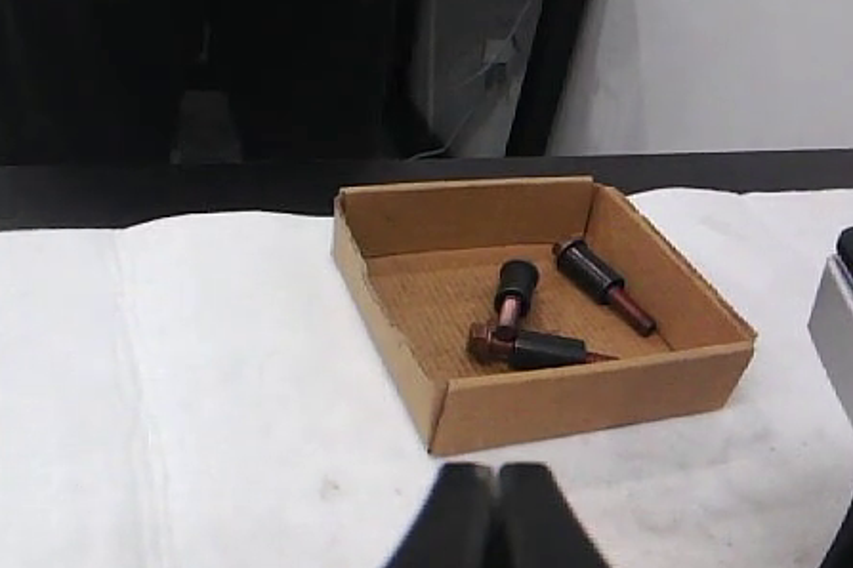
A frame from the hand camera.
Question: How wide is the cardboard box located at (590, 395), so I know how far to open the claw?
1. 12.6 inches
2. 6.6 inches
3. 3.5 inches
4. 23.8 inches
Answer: 2

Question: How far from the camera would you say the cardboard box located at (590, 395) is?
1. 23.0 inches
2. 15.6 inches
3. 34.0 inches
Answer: 2

